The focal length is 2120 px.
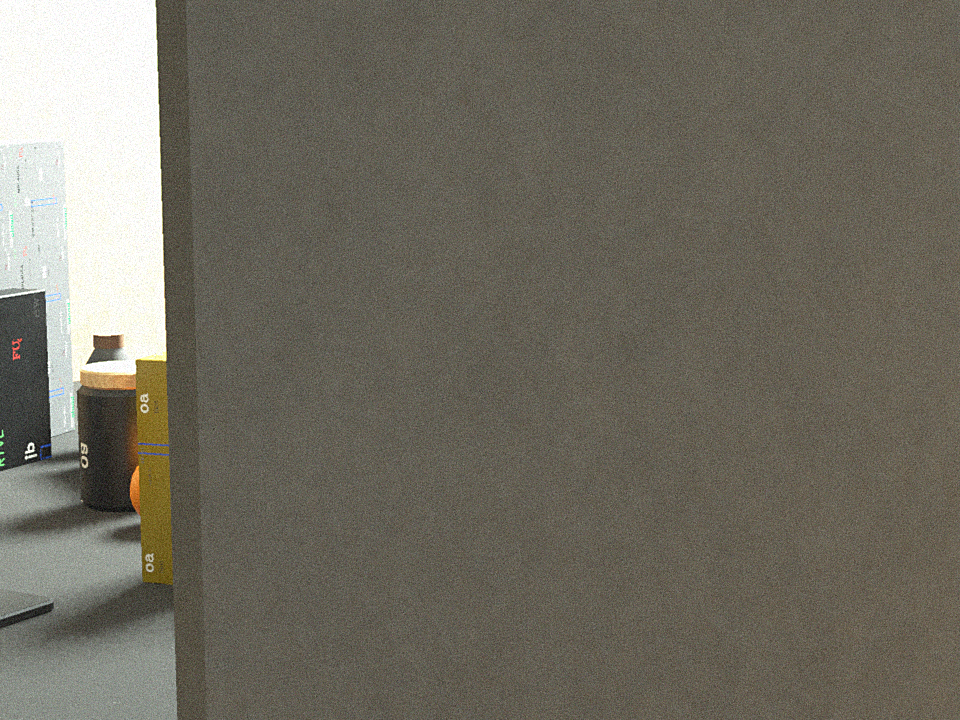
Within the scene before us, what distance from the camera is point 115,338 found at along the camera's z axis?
6.693 ft

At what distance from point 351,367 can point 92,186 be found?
5.041 feet

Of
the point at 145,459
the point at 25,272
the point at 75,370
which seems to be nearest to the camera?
the point at 145,459

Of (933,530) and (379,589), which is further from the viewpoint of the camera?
(933,530)

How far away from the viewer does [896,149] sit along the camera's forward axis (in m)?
1.481

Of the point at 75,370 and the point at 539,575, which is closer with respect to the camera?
the point at 539,575

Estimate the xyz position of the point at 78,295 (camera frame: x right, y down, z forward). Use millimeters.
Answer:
(-476, -76, 2517)

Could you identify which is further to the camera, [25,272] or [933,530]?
[25,272]

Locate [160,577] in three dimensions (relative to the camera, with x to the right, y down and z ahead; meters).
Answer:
(-0.231, 0.157, 1.534)

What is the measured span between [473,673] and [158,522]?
44.6 cm

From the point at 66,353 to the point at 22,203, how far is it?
0.172 m

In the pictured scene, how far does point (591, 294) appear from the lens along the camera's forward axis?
1207 mm

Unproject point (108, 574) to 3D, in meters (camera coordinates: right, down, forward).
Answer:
(-0.274, 0.158, 1.565)

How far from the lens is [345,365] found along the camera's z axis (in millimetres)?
1048

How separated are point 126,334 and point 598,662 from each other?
1.445 m

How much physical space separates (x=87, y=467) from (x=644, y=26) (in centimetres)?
75.4

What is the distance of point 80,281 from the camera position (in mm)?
2518

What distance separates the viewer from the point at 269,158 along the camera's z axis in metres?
0.994

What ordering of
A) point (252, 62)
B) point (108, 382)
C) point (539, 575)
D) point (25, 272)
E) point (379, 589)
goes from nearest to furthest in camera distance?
point (252, 62) → point (379, 589) → point (539, 575) → point (108, 382) → point (25, 272)

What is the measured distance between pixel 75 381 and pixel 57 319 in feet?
1.269

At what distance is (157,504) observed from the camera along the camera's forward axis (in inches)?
60.09

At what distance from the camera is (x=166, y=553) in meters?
1.529

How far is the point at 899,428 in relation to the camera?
1518 mm
